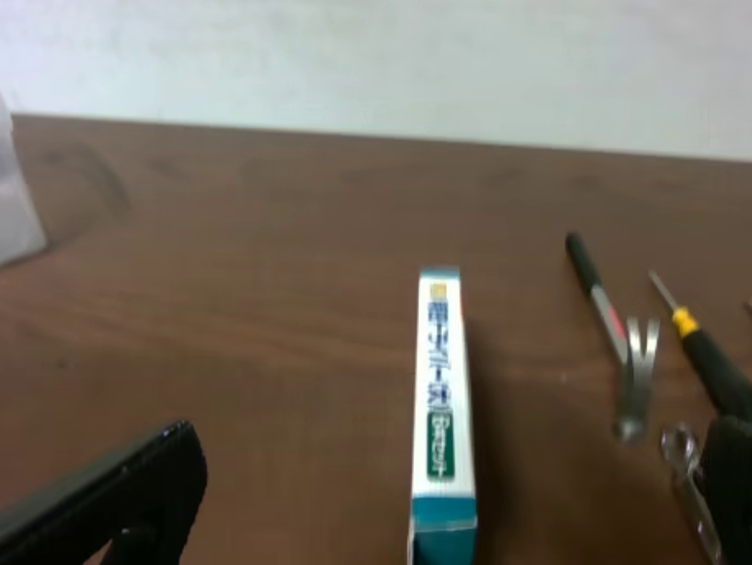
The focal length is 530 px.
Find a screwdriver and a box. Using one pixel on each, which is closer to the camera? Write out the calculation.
Screwdriver: at (736, 399), depth ≈ 27.9 cm
Box: at (444, 477), depth ≈ 16.2 cm
Depths: 16.2 < 27.9
Answer: box
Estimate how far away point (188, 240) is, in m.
0.41
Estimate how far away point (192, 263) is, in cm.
38.5
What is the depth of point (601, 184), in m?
0.51
